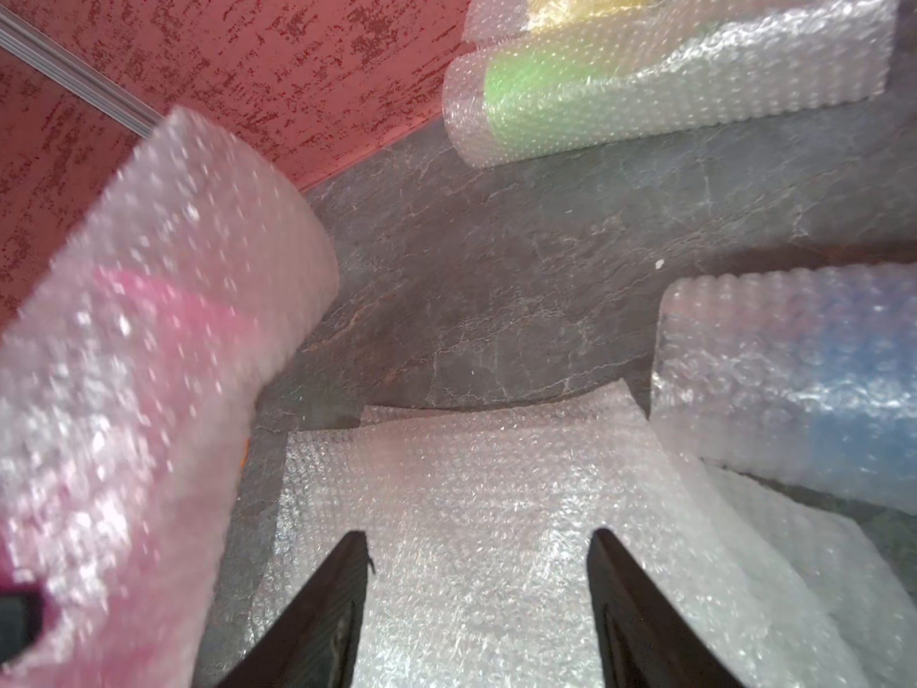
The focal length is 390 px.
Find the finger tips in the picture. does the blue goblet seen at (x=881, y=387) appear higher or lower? In the picture, the blue goblet seen at (x=881, y=387) appears higher than the finger tips.
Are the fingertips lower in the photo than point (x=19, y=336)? Yes.
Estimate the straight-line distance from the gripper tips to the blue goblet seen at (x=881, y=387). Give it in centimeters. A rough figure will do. Around 15 cm, I'd say.
